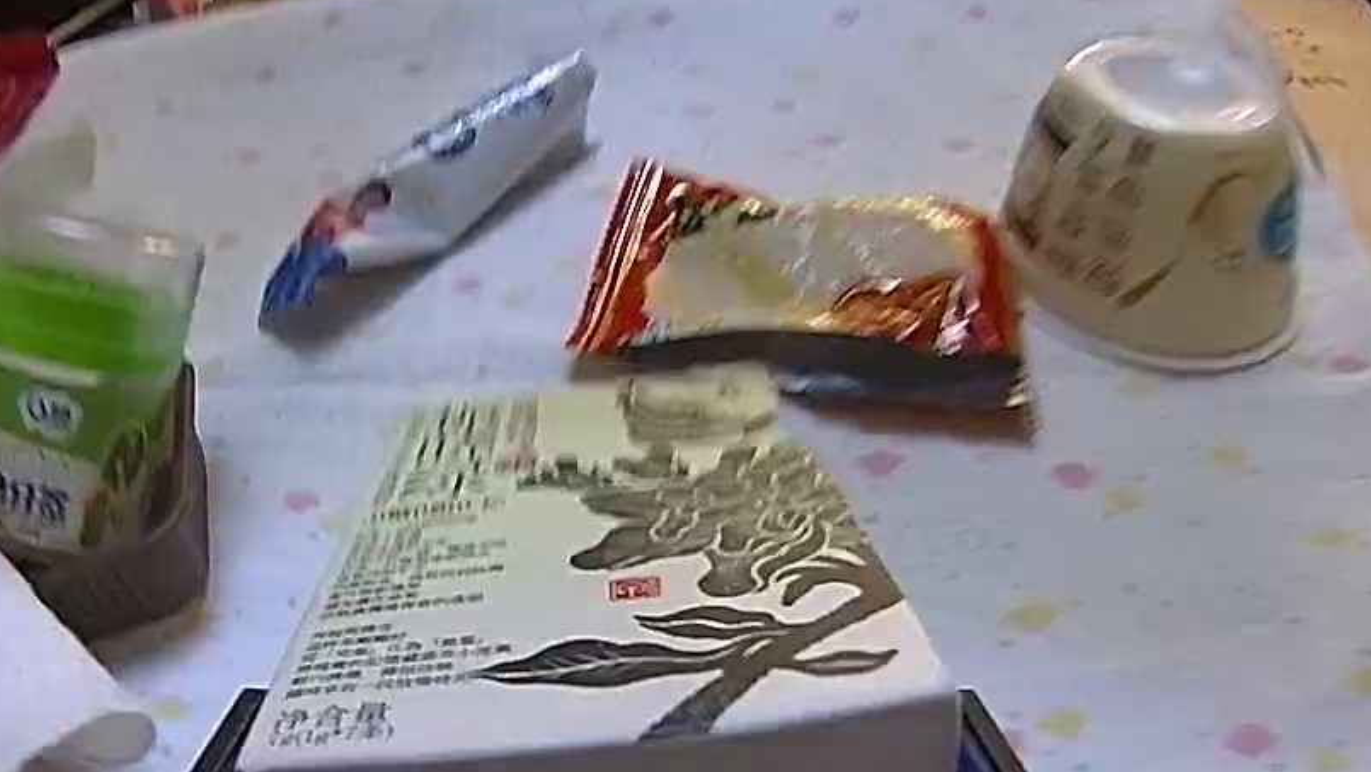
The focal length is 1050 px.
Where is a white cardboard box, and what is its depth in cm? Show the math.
Position in the image: (596, 674)
Endpoints: (259, 712), (924, 629)
Apparent size = sqrt((924 - 259)^2 + (712 - 629)^2) = 670 px
Real size: about 6.9 cm
Distance = focal length * real size / apparent size = 1050 * 6.9 / 670 = 10.8 cm
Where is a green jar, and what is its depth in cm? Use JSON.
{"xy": [70, 387], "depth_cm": 19.0}
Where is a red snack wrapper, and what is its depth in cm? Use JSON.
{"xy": [803, 290], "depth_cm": 23.7}
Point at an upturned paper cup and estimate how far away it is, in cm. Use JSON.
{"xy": [1167, 225], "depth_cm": 20.8}
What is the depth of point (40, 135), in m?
0.427
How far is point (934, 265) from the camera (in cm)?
23.4
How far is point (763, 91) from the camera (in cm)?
33.5
